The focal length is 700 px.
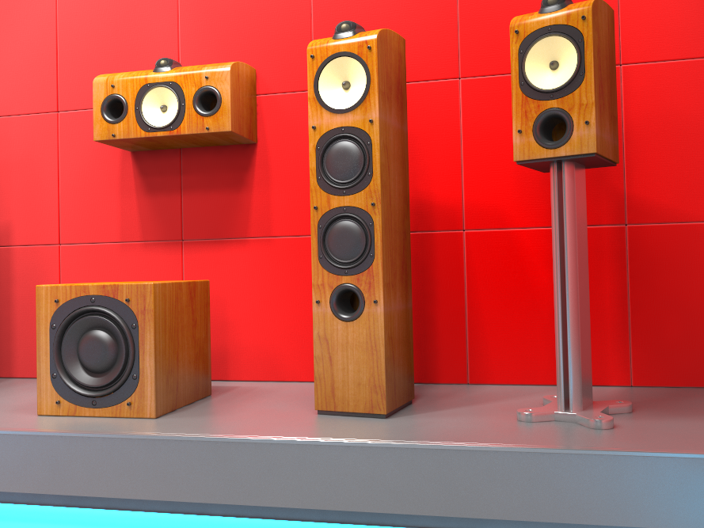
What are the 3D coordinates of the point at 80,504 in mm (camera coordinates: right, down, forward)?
(-744, 659, 1943)

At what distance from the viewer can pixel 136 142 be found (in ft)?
7.80

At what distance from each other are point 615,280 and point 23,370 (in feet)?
7.04

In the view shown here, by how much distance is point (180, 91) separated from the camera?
89.3 inches

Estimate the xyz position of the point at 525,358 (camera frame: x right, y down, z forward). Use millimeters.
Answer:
(552, 302, 2239)

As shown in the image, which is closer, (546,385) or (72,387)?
(72,387)

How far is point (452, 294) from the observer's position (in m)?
2.29

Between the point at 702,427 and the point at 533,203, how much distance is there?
0.87m

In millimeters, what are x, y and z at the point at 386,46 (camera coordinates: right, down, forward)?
(91, -580, 1858)

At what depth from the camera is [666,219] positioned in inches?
84.3

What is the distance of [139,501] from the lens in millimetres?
1901

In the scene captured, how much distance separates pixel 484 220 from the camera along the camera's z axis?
227cm

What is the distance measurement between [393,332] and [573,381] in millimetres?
465

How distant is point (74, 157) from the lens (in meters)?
2.62

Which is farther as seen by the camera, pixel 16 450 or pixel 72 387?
pixel 72 387

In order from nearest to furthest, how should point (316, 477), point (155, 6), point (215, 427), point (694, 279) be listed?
point (316, 477), point (215, 427), point (694, 279), point (155, 6)

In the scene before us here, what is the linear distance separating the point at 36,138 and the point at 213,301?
3.10 feet

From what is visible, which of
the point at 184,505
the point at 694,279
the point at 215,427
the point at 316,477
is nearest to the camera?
the point at 316,477

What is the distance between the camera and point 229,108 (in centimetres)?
223

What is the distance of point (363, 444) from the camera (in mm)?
1553

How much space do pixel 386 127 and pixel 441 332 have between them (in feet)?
2.53

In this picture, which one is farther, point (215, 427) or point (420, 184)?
point (420, 184)

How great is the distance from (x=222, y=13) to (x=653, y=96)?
1.48 m
